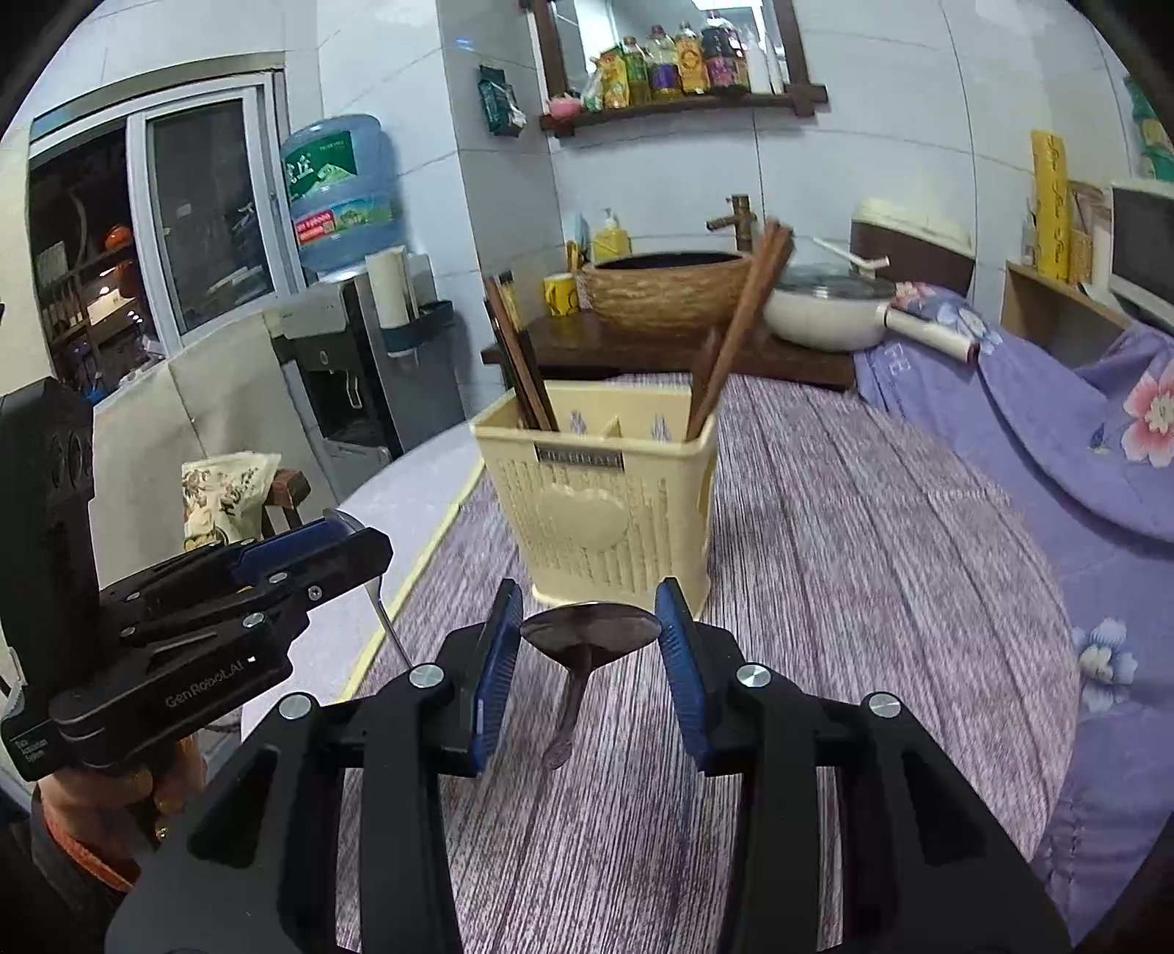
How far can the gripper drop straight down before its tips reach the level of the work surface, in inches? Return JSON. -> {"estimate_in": 6}
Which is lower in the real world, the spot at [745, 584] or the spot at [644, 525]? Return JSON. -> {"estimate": "spot at [745, 584]"}
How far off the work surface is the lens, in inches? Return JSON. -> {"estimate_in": 10}
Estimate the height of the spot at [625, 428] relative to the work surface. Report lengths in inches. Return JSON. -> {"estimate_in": 5}
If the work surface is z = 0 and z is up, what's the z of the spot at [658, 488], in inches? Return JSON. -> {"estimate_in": 5}
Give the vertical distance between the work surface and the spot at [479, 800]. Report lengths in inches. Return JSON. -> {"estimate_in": 0}
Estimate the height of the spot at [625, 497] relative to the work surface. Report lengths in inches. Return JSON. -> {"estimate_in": 5}
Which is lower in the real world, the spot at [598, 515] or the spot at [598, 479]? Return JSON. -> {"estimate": "spot at [598, 515]"}
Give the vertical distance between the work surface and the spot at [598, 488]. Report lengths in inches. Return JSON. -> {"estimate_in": 5}
